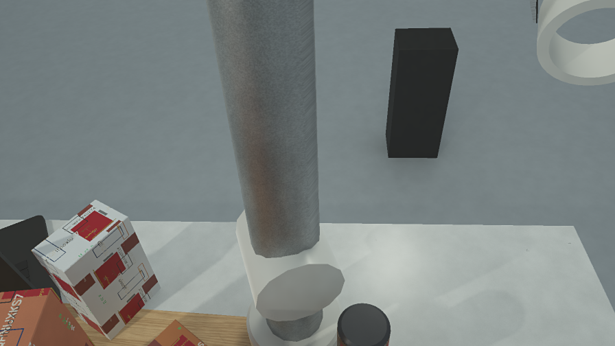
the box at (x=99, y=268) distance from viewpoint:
0.5 meters
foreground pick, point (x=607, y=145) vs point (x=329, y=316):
point (x=329, y=316)
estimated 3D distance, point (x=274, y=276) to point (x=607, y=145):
2.2 meters
